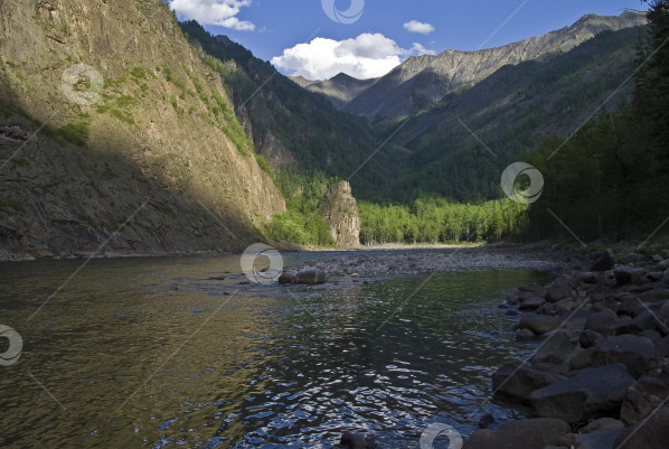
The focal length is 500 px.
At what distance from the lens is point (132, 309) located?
2613 centimetres

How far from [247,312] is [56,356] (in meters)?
11.0

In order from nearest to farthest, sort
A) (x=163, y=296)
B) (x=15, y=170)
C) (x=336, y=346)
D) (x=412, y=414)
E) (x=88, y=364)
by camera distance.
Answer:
1. (x=412, y=414)
2. (x=88, y=364)
3. (x=336, y=346)
4. (x=163, y=296)
5. (x=15, y=170)

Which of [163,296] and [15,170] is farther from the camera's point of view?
[15,170]

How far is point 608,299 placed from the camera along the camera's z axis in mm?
23114

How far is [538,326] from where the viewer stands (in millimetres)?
19521

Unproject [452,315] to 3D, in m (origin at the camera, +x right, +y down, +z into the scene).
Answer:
(5.80, 4.43, 24.93)

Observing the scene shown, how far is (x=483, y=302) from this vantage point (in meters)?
29.0

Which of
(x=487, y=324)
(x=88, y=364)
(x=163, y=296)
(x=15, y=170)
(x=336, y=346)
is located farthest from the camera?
(x=15, y=170)

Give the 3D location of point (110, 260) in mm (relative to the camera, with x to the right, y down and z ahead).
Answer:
(-32649, 5146, 72219)

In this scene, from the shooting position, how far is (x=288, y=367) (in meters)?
15.6

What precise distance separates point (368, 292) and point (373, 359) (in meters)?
18.4

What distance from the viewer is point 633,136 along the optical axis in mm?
54004

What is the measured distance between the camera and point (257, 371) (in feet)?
49.8

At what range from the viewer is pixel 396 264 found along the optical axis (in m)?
62.4

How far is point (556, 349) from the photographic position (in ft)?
49.8

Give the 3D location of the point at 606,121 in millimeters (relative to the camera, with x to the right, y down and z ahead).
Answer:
(36134, -13721, 66040)

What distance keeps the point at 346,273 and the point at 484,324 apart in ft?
96.1

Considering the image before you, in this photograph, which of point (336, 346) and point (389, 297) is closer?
point (336, 346)

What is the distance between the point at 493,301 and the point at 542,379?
1762 centimetres

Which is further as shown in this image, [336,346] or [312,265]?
[312,265]

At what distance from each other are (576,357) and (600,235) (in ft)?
204

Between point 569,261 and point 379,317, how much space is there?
117 ft
